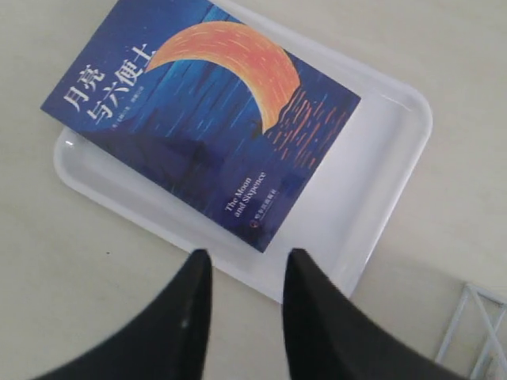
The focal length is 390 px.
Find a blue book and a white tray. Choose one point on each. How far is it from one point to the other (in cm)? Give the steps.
Blue book: pixel (198, 119), depth ≈ 30.0 cm
White tray: pixel (379, 159), depth ≈ 31.3 cm
Offset in the image plane ≈ 14.7 cm
Depth offset = 31.3 − 30.0 = 1.3 cm
Distance = √(offset in the image plane² + depth offset²) = √(14.7² + 1.3²) = 14.8 cm
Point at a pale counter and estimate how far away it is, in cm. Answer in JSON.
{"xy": [71, 301], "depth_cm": 30.5}
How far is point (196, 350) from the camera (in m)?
0.088
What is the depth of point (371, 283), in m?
0.301
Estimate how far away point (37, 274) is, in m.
0.309
